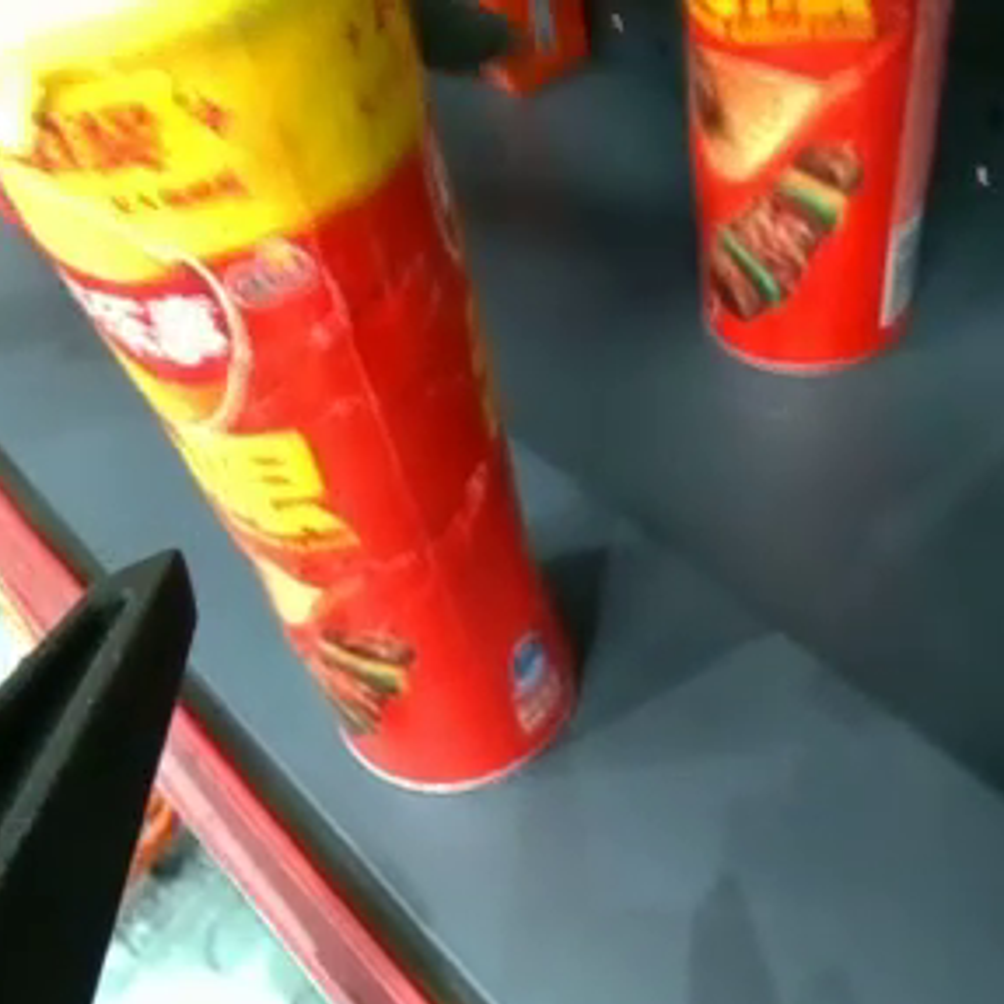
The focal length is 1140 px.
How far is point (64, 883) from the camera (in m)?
0.090
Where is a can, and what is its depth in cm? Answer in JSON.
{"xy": [816, 71], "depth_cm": 28.5}
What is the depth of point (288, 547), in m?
0.212
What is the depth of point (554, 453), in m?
0.365
